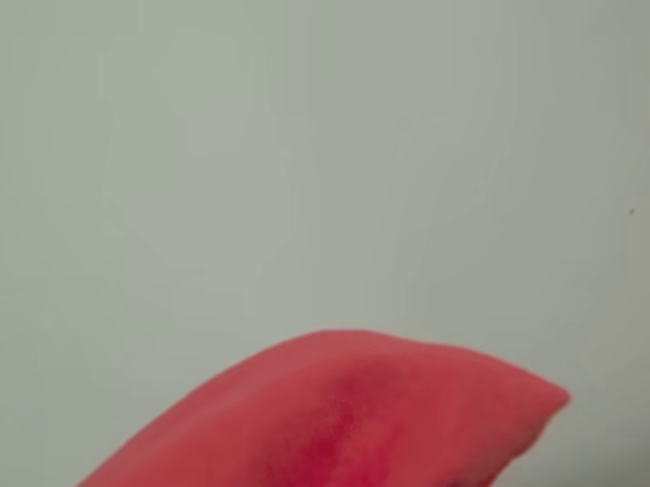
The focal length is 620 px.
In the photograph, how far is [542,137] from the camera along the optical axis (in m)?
0.622

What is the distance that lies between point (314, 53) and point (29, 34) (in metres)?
0.234

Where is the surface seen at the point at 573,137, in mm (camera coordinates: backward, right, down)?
(-628, 233, -96)

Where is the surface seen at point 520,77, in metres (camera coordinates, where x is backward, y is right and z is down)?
(-0.615, 0.177, -0.148)

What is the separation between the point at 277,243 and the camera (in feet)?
1.879

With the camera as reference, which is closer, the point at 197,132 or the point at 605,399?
the point at 197,132

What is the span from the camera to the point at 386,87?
58.9cm

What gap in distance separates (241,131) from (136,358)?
0.728ft

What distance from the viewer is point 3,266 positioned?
0.520 m

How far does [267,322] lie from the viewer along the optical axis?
57.3 cm

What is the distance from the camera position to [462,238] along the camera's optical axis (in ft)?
2.004

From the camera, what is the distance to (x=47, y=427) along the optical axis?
1.736 ft

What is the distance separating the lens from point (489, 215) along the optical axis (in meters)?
0.615

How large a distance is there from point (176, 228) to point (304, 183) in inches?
4.76

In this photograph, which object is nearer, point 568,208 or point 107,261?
point 107,261

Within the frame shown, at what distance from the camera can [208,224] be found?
559 millimetres

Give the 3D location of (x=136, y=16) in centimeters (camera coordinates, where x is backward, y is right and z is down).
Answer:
(-54.1, -15.6, -18.3)

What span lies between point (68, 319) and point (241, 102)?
0.795ft

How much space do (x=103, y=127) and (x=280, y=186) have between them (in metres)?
0.157

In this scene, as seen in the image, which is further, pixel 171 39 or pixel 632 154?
pixel 632 154

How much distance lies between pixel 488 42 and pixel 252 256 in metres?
0.284
